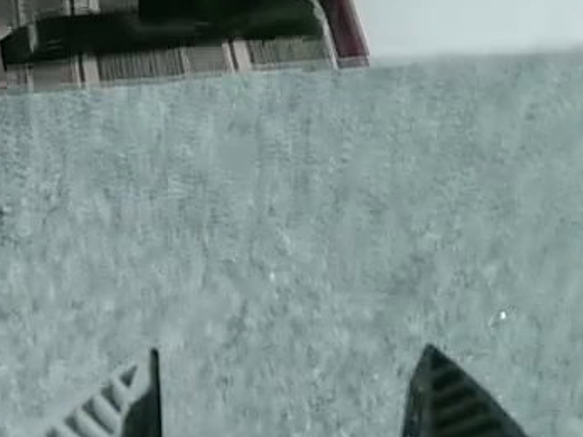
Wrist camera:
Which is the more distant of the surface at x=298, y=373 and the surface at x=467, y=414? Reply in plain English.

I think the surface at x=298, y=373.

Which is the more distant of the surface at x=309, y=172 and the surface at x=7, y=434? Reply in plain English.

I think the surface at x=309, y=172.

Which is the more distant of the surface at x=561, y=246 and the surface at x=120, y=26? Reply in plain English.

I think the surface at x=120, y=26.

Compute the depth of the surface at x=157, y=73 in camera coordinates. Reply in plain English.

Around 1321 millimeters.

What's the distance between the surface at x=120, y=26 and the surface at x=309, y=172? Reply in plain English.

Approximately 1096 millimeters.

Find the distance between the surface at x=7, y=434 and the surface at x=467, y=414. Reply in plain English.

I get 177 millimeters.

how far is the surface at x=157, y=73 from the surface at x=561, y=246 in real life
Reply in plain English.

Around 1103 millimeters.

